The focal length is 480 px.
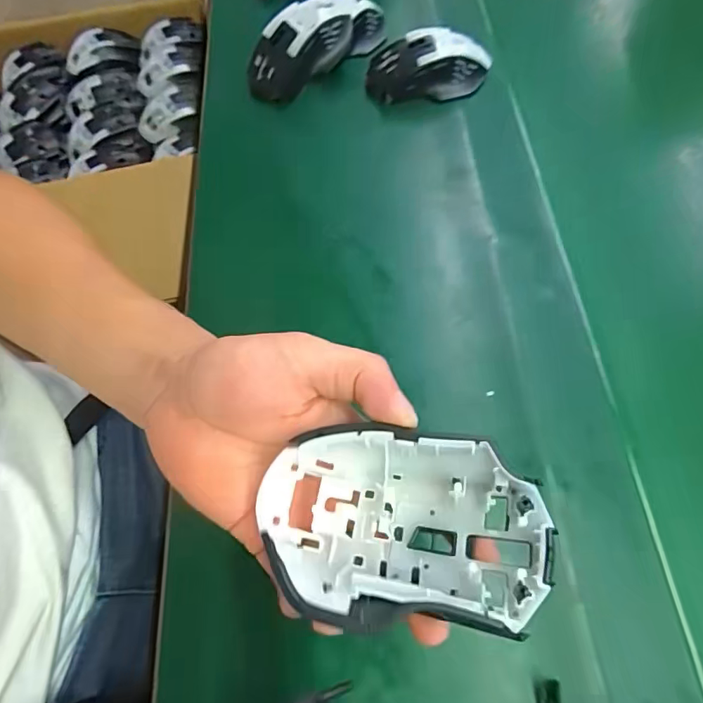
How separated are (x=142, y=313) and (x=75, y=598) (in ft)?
0.695

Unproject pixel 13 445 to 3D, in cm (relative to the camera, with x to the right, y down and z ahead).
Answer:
(-22.4, 6.2, 31.4)

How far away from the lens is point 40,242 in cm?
29.0

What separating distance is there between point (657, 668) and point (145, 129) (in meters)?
0.797

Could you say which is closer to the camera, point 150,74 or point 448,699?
point 448,699

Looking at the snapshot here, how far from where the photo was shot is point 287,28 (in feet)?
1.412

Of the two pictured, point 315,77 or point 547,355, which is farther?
point 315,77

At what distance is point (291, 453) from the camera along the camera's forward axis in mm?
218

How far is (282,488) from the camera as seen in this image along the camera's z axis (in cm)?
21.4

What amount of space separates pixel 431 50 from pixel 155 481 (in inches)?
17.67

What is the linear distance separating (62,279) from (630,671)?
0.391 m

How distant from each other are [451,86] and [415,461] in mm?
376

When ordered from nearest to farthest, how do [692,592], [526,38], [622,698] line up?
[622,698], [692,592], [526,38]

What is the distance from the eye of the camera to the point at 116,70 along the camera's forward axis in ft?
2.287

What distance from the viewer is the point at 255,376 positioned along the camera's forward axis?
21.3 cm

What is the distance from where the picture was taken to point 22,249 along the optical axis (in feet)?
0.947

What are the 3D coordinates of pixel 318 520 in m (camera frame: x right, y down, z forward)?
(-0.014, 0.072, 0.208)

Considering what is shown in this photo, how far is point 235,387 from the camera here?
0.711 feet

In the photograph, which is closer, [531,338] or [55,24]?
[531,338]

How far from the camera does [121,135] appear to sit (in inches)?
26.35

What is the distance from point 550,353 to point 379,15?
392 mm

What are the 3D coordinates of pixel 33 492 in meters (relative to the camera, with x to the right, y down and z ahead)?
(-0.209, 0.092, 0.313)

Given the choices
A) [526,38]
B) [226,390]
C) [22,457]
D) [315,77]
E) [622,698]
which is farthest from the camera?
[526,38]
